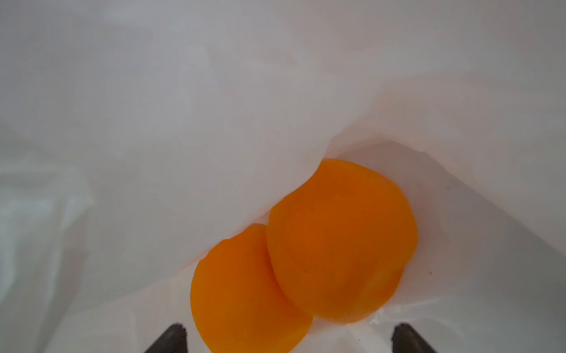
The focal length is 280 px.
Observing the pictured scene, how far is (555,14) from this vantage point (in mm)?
117

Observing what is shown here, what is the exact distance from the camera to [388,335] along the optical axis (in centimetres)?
14.3

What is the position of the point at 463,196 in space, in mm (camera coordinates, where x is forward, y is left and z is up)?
(131, -86, -9)

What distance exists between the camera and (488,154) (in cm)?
12.7

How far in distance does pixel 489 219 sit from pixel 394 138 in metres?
0.060

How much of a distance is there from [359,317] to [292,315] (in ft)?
0.123

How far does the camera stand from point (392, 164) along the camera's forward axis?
0.157 m

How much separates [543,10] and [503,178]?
7.0 centimetres

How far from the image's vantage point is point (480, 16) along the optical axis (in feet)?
0.447

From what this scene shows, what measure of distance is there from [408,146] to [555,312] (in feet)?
0.290

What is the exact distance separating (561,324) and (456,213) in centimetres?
5.2

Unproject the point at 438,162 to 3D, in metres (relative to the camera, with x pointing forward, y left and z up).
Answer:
(0.141, -0.080, 0.007)

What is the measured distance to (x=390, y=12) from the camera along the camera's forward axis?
170mm

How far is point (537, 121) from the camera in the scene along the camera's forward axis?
116 mm

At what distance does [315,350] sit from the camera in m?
0.173

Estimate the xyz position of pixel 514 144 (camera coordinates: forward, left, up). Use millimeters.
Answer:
(120, -102, 13)

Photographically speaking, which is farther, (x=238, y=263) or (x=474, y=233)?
(x=238, y=263)

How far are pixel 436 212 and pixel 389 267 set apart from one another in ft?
0.128

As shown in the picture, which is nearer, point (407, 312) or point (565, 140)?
point (565, 140)

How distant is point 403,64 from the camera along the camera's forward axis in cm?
16.0

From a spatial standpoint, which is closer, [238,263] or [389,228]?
[389,228]
